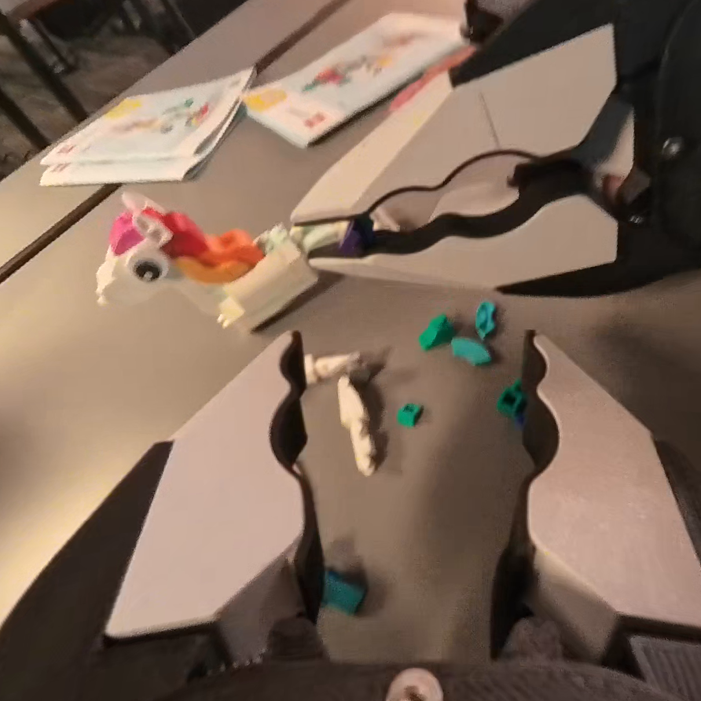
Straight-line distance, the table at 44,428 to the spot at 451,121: 0.266 meters.
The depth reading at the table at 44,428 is 0.280 meters.
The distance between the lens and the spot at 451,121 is 0.128 meters.
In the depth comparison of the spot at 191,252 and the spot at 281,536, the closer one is the spot at 281,536.
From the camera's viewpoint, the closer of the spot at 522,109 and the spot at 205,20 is the spot at 522,109.
